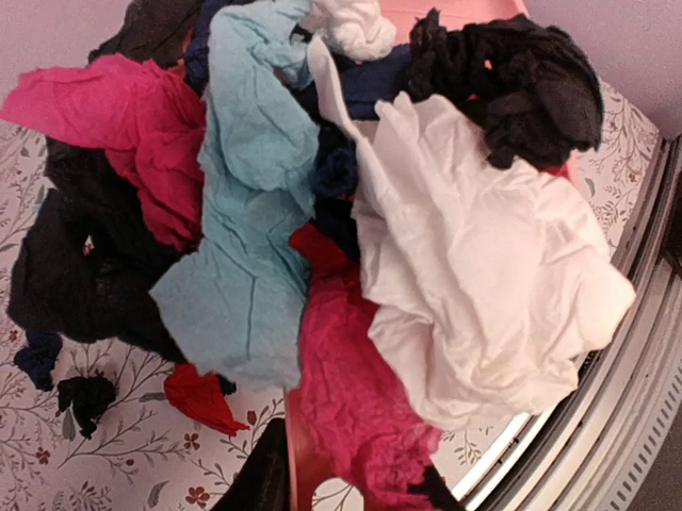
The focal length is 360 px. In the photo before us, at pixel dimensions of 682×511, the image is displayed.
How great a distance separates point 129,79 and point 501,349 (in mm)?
93

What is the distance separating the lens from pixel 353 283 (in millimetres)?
73

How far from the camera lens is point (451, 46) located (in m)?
0.066

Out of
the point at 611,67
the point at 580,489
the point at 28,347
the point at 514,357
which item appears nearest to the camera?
the point at 514,357

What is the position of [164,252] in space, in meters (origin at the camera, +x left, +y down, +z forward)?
(0.036, 0.000, 0.071)

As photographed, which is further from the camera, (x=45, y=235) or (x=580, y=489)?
(x=580, y=489)

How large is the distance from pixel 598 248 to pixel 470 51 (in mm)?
47

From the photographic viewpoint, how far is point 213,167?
6.5 centimetres

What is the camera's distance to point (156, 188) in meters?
0.068

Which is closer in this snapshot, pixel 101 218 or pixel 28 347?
pixel 101 218

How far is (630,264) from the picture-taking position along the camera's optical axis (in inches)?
12.31

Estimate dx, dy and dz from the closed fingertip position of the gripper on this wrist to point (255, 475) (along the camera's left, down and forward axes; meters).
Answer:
(0.016, -0.008, -0.033)

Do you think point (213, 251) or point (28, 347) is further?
point (28, 347)

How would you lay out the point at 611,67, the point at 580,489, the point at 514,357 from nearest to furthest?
1. the point at 514,357
2. the point at 580,489
3. the point at 611,67

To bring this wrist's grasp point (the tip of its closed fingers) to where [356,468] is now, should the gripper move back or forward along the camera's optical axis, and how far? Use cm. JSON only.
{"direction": "back", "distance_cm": 2.7}

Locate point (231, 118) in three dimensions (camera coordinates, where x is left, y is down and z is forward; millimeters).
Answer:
(20, -25, 63)

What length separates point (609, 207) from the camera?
0.339 m

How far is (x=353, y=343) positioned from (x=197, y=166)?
0.156ft

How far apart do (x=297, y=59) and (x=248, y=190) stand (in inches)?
1.18

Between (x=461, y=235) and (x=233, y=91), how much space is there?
0.049m

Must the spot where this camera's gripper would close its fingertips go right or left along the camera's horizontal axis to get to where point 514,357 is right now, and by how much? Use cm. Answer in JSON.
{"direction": "right", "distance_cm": 3.0}

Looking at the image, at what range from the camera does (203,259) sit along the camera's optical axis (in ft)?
0.215

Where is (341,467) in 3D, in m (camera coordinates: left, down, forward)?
(-0.001, 0.045, 0.066)

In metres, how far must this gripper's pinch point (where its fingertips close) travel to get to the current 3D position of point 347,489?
0.188

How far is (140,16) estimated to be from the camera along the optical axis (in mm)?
91

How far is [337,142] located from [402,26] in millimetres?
76

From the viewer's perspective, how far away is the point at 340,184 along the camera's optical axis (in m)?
0.068
